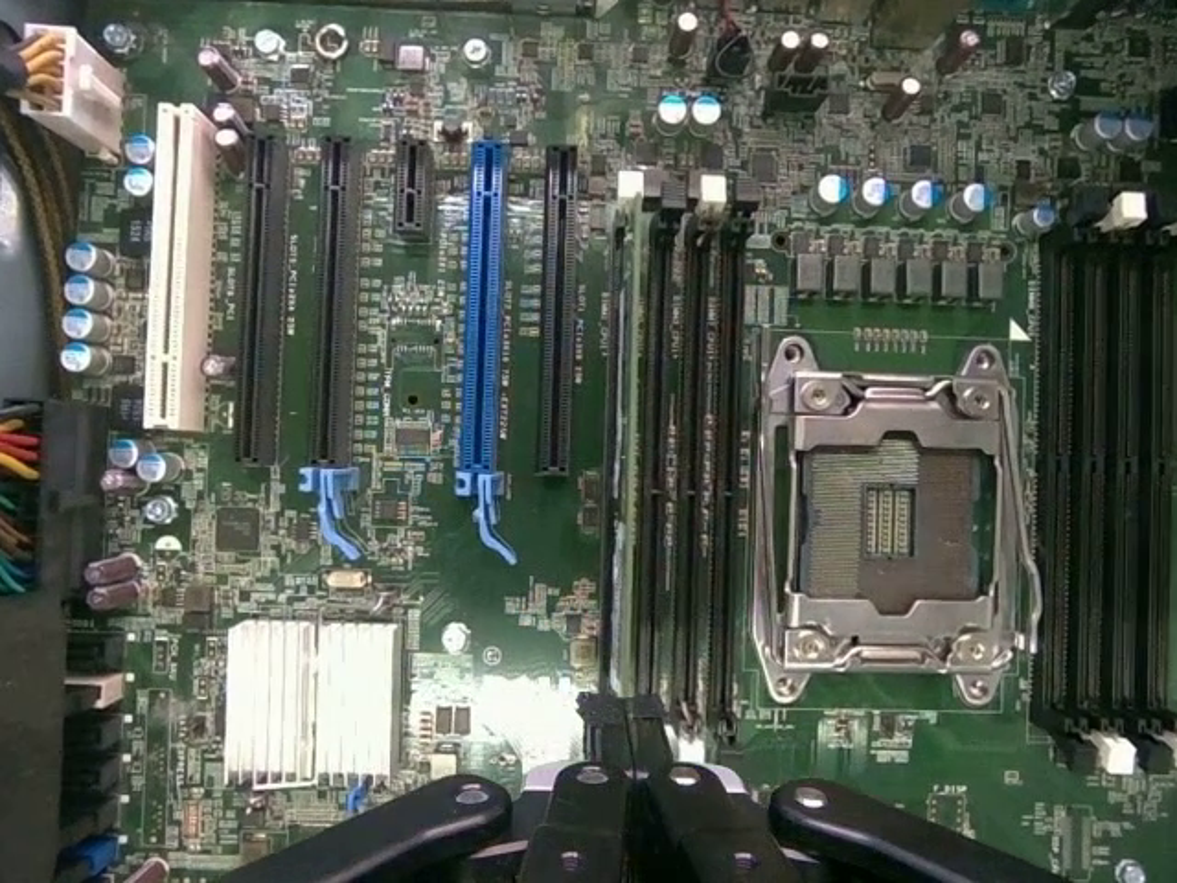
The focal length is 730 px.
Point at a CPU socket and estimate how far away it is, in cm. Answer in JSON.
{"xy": [889, 525], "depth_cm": 20.4}
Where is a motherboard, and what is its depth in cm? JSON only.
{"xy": [701, 357], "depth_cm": 20.4}
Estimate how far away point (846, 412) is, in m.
0.202
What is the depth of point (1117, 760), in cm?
18.9
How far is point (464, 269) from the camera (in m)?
0.204
